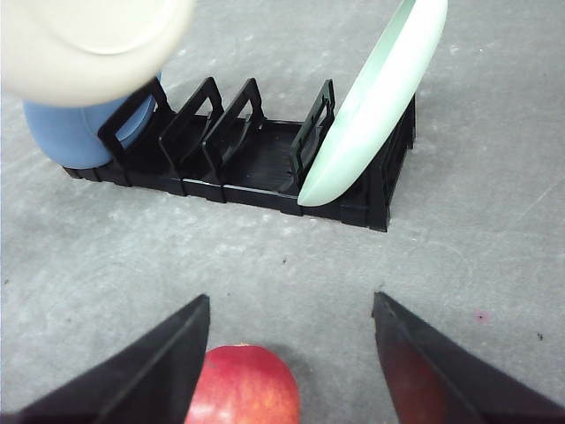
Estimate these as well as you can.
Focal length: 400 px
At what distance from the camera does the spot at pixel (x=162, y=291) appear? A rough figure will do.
About 366 millimetres
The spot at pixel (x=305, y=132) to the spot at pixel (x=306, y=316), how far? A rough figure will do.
About 156 millimetres
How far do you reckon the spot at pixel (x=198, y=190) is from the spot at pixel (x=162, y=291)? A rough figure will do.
About 114 millimetres
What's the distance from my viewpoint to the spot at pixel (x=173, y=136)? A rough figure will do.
About 401 millimetres
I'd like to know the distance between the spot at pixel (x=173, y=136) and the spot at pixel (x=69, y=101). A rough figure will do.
About 143 millimetres
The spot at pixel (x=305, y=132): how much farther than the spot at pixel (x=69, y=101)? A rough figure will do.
About 90 millimetres
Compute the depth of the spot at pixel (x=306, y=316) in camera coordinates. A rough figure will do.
About 317 millimetres
